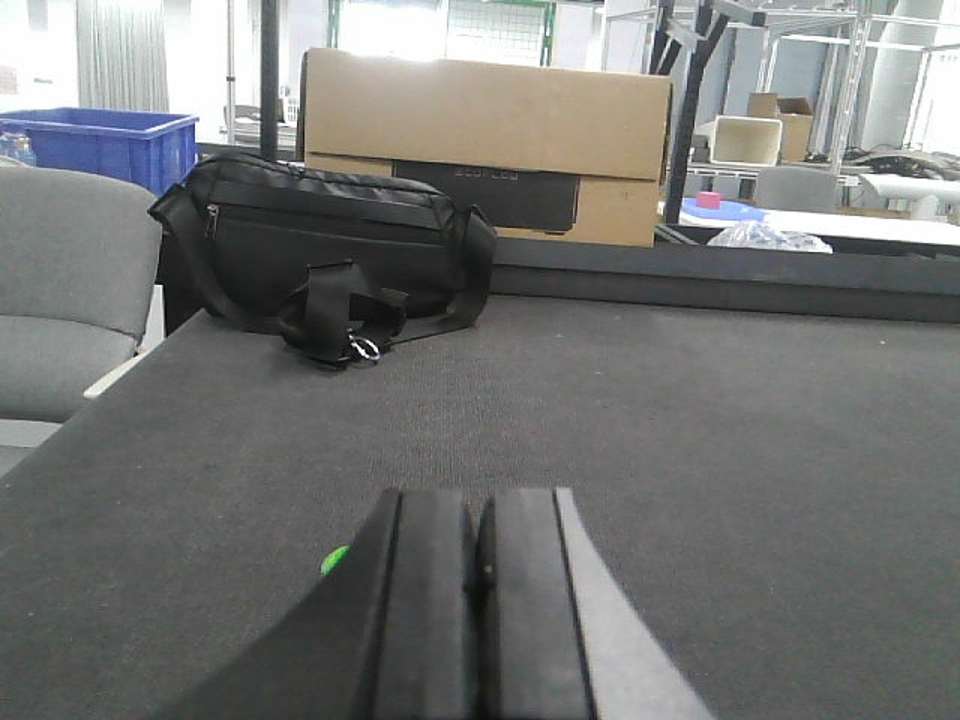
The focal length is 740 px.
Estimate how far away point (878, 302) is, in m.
0.96
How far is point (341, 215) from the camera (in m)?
0.78
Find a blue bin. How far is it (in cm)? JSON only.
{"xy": [98, 141], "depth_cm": 136.8}
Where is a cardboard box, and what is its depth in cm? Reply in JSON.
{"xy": [480, 120], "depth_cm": 90.6}
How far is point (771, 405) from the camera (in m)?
0.65
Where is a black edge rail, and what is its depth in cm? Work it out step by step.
Position in the image: (720, 276)
Edges: (725, 309), (728, 249)
Span in pixels = sqrt((728 - 725)**2 + (309 - 249)**2) = 60 px
Physical span ~ 7.8 cm
Distance from the camera = focal length * physical span / span in pixels = 740 * 7.8 / 60 = 96.2 cm
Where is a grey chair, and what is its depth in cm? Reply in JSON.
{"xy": [66, 285], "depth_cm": 112.9}
